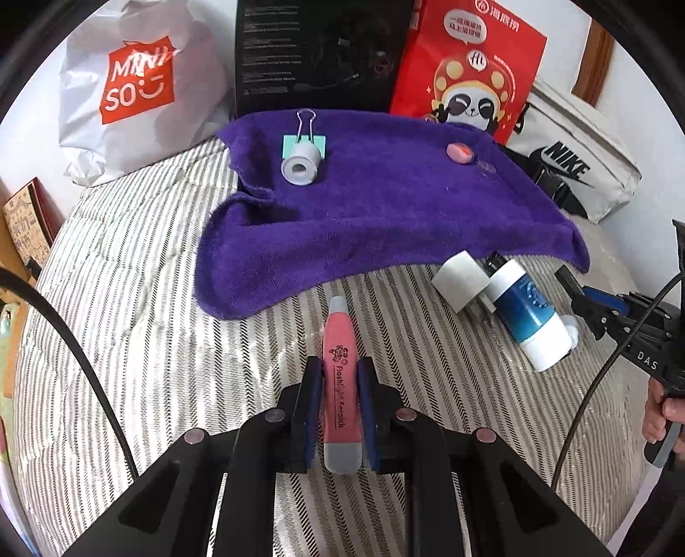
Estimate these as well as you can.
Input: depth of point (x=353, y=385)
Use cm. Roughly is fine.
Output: 11
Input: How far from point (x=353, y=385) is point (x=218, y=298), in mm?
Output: 84
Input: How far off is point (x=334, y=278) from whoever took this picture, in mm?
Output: 162
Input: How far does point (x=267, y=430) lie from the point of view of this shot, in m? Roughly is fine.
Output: 0.07
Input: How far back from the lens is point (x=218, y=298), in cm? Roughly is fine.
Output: 13
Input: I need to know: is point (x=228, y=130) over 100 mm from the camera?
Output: Yes.
